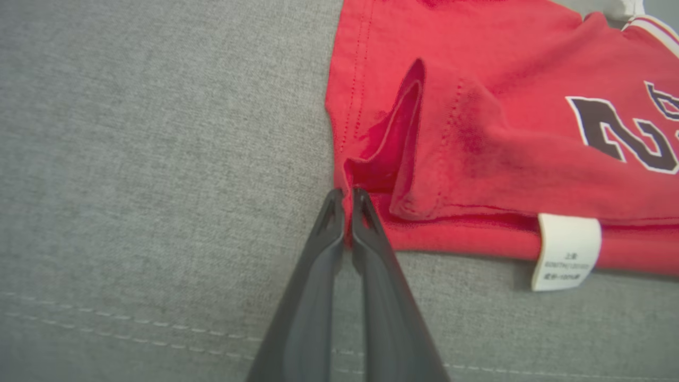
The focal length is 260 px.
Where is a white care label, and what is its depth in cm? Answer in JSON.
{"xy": [564, 251], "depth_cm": 9.8}
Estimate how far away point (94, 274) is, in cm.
8.0
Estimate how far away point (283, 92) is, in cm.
11.5
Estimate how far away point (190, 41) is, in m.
0.117
